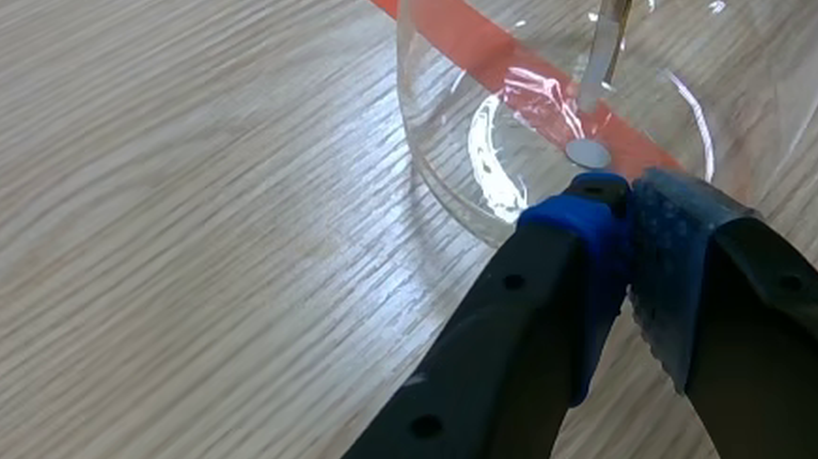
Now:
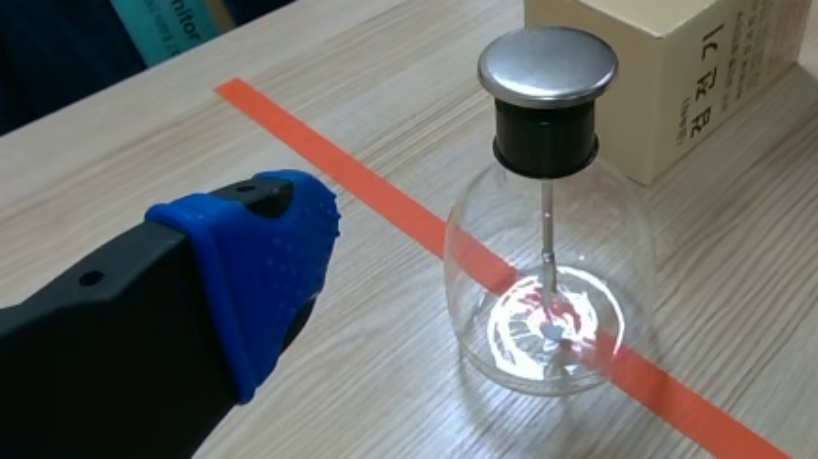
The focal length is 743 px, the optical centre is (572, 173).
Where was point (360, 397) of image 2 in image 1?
[213, 250]
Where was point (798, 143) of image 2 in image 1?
out of view
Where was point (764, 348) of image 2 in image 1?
out of view
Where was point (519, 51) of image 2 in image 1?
out of view
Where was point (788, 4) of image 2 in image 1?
out of view
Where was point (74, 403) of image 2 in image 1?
on the gripper
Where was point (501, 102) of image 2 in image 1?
out of view
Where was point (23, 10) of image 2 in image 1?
out of view
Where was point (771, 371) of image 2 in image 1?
out of view
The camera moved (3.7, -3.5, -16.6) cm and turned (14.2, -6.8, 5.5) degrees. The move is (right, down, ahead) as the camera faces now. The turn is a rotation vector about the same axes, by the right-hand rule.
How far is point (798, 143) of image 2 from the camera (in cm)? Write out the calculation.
In image 1: out of view, so can't triangulate
Depth ≈ 45.9 cm
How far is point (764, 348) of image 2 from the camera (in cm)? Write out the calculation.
In image 1: out of view, so can't triangulate
Depth ≈ 35.2 cm
